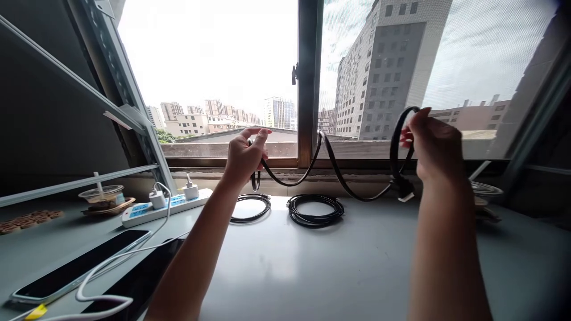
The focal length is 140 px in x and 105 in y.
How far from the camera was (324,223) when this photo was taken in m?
0.370

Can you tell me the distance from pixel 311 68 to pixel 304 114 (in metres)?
0.170

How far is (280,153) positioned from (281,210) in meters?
0.293

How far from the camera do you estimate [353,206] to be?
0.428 m

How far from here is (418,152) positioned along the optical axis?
17.7cm

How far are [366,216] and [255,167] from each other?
38.9 cm

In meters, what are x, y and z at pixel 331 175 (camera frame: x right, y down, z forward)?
(0.177, 0.075, 0.533)

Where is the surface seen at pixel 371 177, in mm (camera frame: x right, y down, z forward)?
(329, 83, 533)

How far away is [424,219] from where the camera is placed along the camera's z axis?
17.5 centimetres

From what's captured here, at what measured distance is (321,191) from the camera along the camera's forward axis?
53.8 centimetres

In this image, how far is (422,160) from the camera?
17.5cm

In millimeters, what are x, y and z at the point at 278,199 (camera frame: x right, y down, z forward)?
(-24, 182, 500)

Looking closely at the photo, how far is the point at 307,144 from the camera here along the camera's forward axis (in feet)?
1.671

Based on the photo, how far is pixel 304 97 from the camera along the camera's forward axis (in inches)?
17.82

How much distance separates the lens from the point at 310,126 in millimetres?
488
